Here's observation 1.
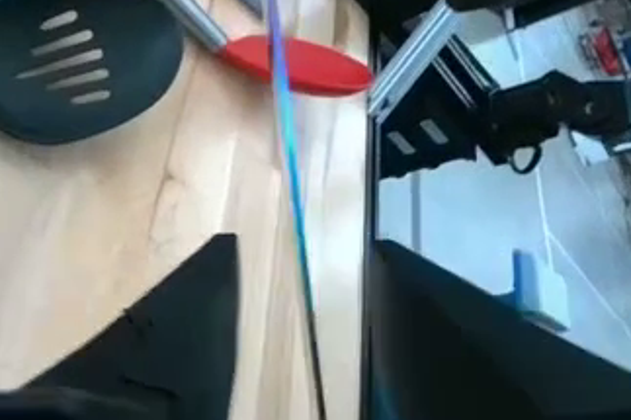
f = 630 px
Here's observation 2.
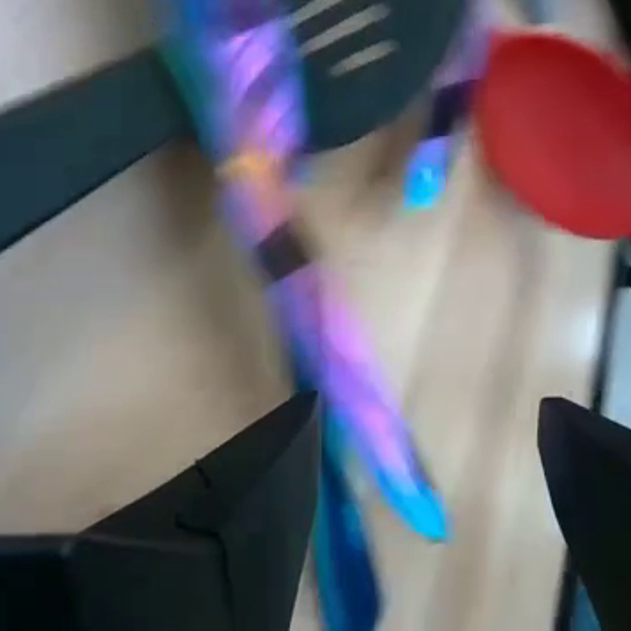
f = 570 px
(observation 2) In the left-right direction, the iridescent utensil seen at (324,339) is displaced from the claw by 0.9 inches left.
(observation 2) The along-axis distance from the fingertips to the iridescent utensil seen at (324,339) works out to 1.1 inches.
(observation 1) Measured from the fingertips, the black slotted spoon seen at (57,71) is 7.3 inches away.
